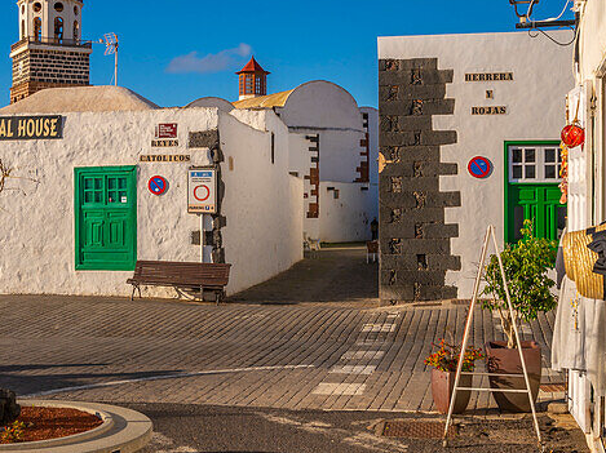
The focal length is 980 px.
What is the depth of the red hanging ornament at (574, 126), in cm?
729.9
